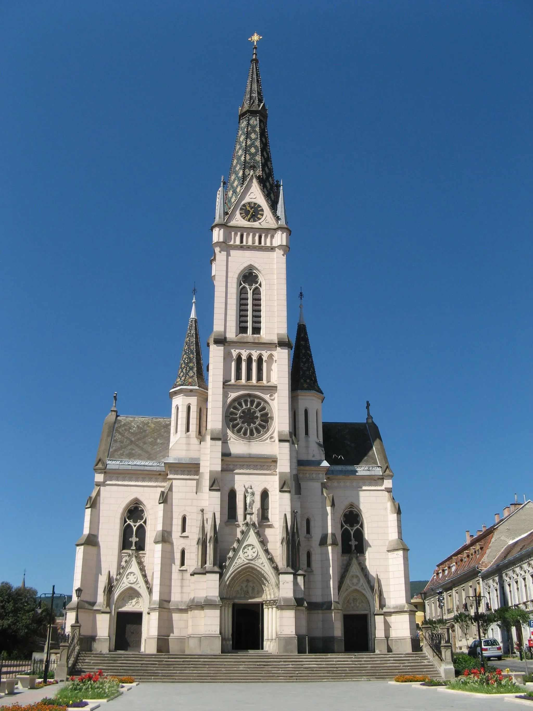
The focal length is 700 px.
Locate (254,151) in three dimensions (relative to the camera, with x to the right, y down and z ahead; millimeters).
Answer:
(-962, -16529, 56562)

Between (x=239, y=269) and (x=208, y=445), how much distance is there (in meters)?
13.4

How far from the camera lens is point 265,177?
183ft

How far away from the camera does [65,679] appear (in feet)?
113

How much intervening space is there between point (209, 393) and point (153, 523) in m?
9.32

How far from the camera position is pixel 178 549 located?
44.5 metres

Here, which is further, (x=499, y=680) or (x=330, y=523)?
(x=330, y=523)

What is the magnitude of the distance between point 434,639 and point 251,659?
32.1ft

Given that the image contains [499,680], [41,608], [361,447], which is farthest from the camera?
[41,608]

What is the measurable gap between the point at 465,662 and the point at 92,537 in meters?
23.8

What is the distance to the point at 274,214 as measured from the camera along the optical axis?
5334 cm

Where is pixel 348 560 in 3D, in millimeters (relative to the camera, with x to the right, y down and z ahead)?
(5463, 13566, 46188)

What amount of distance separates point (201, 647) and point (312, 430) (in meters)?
16.2

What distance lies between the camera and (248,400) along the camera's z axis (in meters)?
47.6

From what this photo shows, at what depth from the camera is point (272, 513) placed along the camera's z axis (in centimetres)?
4466

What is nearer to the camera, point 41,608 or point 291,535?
point 291,535

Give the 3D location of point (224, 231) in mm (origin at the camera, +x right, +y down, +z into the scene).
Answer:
(-3129, -9241, 51844)

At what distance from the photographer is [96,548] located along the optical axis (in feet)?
147

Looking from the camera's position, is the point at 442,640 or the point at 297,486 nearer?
the point at 442,640

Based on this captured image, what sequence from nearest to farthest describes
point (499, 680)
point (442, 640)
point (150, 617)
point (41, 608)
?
point (499, 680), point (442, 640), point (150, 617), point (41, 608)

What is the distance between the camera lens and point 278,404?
47.4 meters

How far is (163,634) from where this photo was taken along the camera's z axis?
42.1 m

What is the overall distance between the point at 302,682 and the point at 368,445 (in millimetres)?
20624
